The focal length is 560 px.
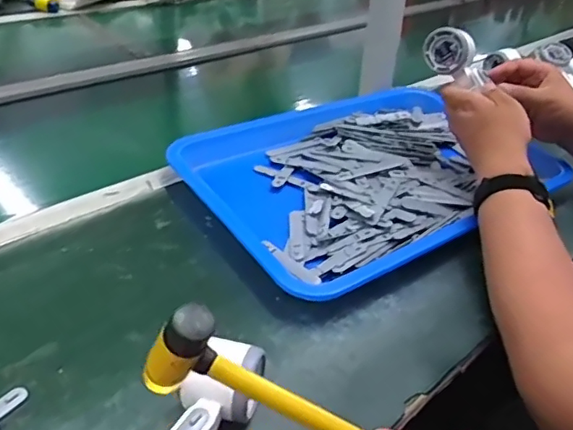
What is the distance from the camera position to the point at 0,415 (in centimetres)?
44.8

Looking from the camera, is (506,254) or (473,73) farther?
(473,73)

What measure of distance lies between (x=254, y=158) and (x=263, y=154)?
0.02 m

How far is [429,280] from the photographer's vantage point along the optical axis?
23.51 inches

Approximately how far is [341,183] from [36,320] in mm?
373

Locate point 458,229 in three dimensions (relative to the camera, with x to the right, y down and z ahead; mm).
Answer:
(192, 16, 609)

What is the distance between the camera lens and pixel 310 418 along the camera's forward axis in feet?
1.02

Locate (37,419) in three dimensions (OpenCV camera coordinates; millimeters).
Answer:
(-192, 159, 451)

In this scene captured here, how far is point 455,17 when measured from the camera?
2.18 meters

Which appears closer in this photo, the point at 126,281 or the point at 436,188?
the point at 126,281

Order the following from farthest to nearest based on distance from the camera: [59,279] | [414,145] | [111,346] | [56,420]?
1. [414,145]
2. [59,279]
3. [111,346]
4. [56,420]

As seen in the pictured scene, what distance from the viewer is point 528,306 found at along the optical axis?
0.48m

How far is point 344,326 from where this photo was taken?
0.54 metres

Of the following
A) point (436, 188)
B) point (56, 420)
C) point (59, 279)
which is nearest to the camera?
point (56, 420)

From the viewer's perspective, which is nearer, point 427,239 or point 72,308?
point 72,308

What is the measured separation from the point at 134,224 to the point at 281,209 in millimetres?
169

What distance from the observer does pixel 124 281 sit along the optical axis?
57.7 cm

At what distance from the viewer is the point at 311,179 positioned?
72.2 cm

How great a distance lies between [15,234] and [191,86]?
60.85 inches

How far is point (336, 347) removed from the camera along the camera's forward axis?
1.697 feet

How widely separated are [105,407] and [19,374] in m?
0.08

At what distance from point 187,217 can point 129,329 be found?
0.580ft

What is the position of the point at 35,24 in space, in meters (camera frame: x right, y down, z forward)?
(-0.533, -0.407, 1.226)
